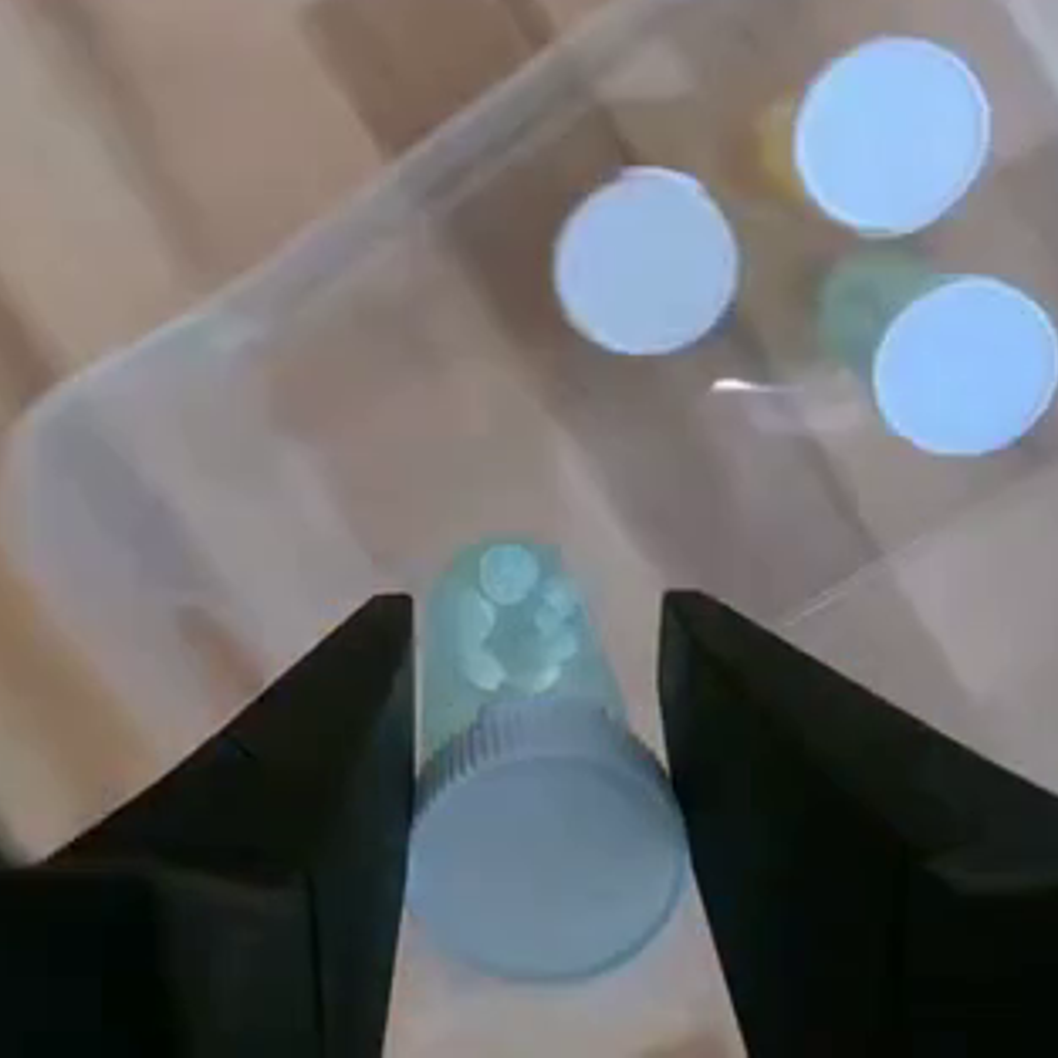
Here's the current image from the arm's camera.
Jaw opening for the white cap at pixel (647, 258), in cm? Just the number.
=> 2.7
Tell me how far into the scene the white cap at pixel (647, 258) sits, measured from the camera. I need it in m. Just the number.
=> 0.163
